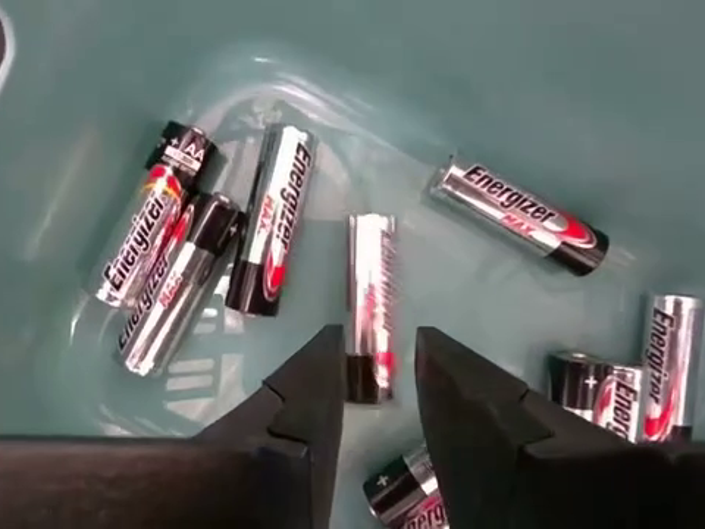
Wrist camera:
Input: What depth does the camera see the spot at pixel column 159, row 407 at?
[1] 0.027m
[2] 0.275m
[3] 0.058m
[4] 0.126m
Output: [4] 0.126m
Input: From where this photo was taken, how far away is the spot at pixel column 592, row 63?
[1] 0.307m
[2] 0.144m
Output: [2] 0.144m
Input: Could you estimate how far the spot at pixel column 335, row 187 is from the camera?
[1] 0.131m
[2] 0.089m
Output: [1] 0.131m
